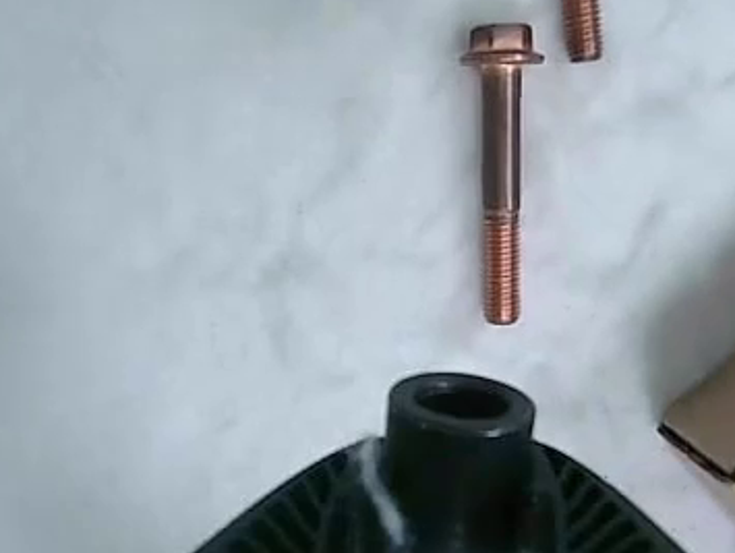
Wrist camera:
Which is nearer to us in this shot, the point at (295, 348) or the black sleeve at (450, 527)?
black sleeve at (450, 527)
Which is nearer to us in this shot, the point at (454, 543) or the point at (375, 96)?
point at (454, 543)
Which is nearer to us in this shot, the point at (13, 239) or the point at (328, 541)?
point at (328, 541)
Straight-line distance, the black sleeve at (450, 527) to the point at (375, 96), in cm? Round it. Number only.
14
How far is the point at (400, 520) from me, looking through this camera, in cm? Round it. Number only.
12
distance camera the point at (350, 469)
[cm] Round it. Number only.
13
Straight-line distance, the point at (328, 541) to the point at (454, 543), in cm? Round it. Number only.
2
